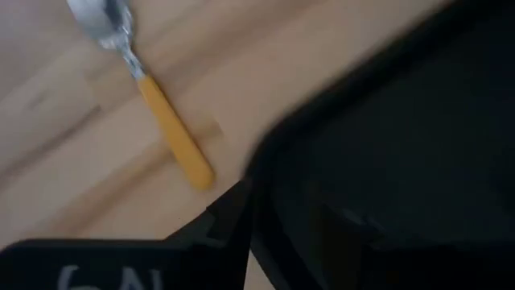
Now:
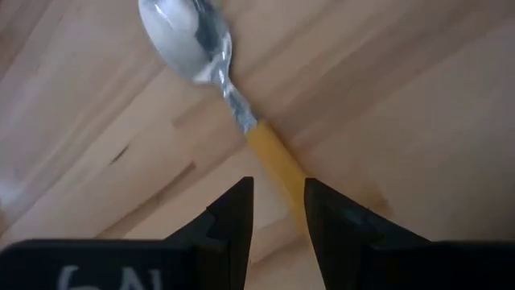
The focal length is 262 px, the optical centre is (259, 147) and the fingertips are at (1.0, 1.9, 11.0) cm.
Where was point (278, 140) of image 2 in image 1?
[159, 90]
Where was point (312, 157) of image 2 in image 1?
[181, 100]
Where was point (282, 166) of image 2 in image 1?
[160, 108]
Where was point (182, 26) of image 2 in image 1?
[95, 2]
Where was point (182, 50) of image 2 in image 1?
[94, 19]
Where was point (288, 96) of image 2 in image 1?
[168, 60]
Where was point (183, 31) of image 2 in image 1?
[95, 4]
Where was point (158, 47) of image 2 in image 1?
[77, 17]
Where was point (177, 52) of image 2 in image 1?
[91, 21]
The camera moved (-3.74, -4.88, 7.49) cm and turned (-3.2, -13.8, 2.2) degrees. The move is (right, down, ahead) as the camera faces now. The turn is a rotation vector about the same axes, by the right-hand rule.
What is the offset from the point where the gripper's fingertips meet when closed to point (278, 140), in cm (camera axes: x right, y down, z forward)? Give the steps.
Match in image 1: (159, 90)
Lens distortion: small
With the camera's turn undone = (159, 90) rotated by (3.2, 13.8, -2.2) degrees = (223, 81)
Disparity in y = 81 - 140 = -59 px
Pixels from centre = 81 - 147 = -66 px
Depth = (focal length · move down - pixels from centre · move ahead) / disparity = (262 · (-4.88) - (-66) · 7.49) / (-59) = (-1278.56 - (-494.34)) / (-59) = -784.22 / (-59) = 13.3 cm
Right of the camera = (x - centre x) · depth / focal length = (278 - 259) · 13.3 / 262 = 1.0 cm
Down from the camera = (y - centre y) · depth / focal length = (140 - 147) · 13.3 / 262 = -0.4 cm
Offset = (right, down, depth) - fingertips = (1.0, -0.4, 13.3) - (1.0, 1.9, 11.0) = (0.0, -2.3, 2.3) cm
Would the fingertips close on that exact spot? no
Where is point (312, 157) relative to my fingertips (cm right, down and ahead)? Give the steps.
Match in image 1: (181, 100)
Lens distortion: small
With the camera's turn undone = (181, 100) rotated by (3.2, 13.8, -2.2) degrees = (244, 89)
Disparity in x = 244 - 312 = -68 px
Pixels from centre = 244 - 259 = -15 px
Depth = (focal length · move right - pixels from centre · move ahead) / disparity = (262 · (-3.74) - (-15) · 7.49) / (-68) = (-979.88 - (-112.35)) / (-68) = -867.53 / (-68) = 12.8 cm
Right of the camera = (x - centre x) · depth / focal length = (312 - 259) · 12.8 / 262 = 2.6 cm
Down from the camera = (y - centre y) · depth / focal length = (157 - 147) · 12.8 / 262 = 0.5 cm
Offset = (right, down, depth) - fingertips = (2.6, 0.5, 12.8) - (1.0, 1.9, 11.0) = (1.6, -1.4, 1.8) cm
Would the fingertips close on that exact spot? no
